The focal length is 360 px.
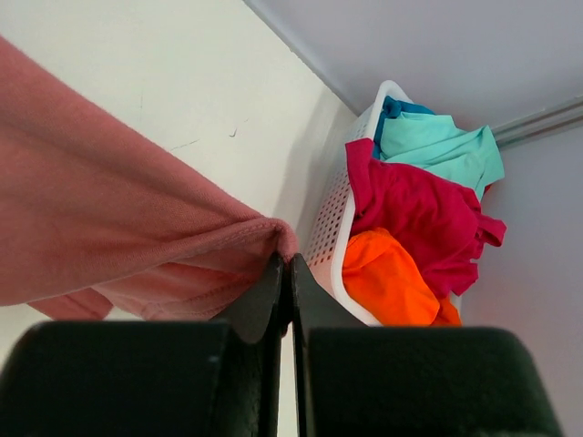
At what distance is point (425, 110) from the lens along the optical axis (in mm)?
529

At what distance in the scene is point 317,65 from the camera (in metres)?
0.579

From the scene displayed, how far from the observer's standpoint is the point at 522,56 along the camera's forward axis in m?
0.489

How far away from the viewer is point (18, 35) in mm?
309

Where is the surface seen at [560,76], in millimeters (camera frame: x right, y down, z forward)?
(378, -199, 498)

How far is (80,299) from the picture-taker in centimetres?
27.7

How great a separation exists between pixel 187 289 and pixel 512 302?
1.514ft

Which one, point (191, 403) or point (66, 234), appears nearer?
point (191, 403)

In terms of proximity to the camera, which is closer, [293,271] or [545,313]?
[293,271]

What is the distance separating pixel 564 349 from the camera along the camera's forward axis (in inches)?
15.88

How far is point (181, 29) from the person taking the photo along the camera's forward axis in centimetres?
42.1

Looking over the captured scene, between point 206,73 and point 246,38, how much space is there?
100 mm

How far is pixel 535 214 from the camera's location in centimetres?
50.9

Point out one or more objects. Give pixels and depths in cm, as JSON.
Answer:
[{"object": "white tub", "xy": [328, 218], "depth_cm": 44.4}]

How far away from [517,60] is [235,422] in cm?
60.6

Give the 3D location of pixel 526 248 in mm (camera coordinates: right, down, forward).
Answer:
(327, 42, 493)

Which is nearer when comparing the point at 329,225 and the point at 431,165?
the point at 329,225

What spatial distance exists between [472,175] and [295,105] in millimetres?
276
